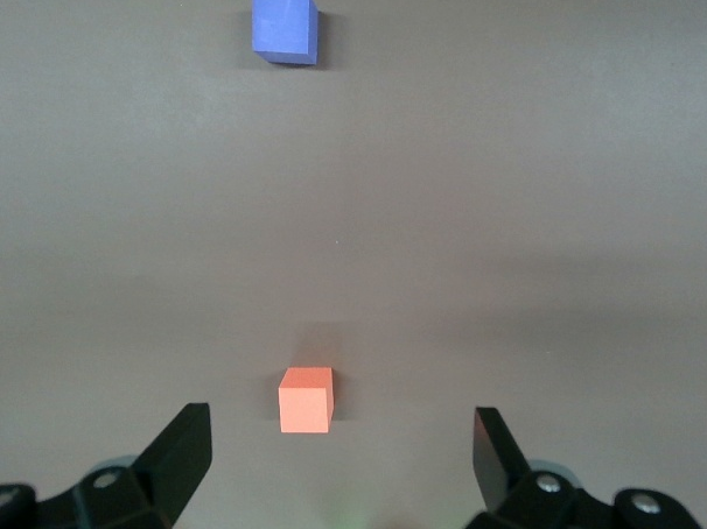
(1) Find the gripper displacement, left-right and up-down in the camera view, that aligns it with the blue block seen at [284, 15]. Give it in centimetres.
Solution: 8.2cm left, 26.8cm up
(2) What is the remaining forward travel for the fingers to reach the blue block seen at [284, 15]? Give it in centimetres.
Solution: 33.7cm
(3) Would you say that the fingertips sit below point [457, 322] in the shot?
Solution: yes
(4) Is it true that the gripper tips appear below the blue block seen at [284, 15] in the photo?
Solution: yes
